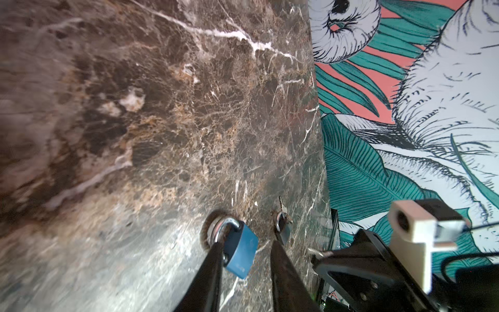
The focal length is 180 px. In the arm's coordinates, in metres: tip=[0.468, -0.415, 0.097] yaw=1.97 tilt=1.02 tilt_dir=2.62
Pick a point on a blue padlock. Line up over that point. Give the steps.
Blue padlock: at (241, 241)
Going straight down, the gripper lands at: (170, 224)
Error right in the picture ≈ 0.073 m
Error up in the picture ≈ -0.031 m
Picture right, in the arm's axes = (cos(yaw), sin(yaw)) = (cos(1.97), sin(1.97)) = (-0.389, 0.921)
Picture up, in the arm's axes = (-sin(yaw), cos(yaw)) = (-0.921, -0.389)
Move = error right × picture right + error up × picture up = 0.073 × (-0.389, 0.921) + (-0.031) × (-0.921, -0.389) = (0.000, 0.079) m
Target = tip + move = (0.468, -0.415) + (0.000, 0.079) = (0.468, -0.336) m
Length of the move = √(0.000² + 0.079²) = 0.079 m
Lined up before moving (within 0.02 m)? 0.079 ≥ 0.02, so no
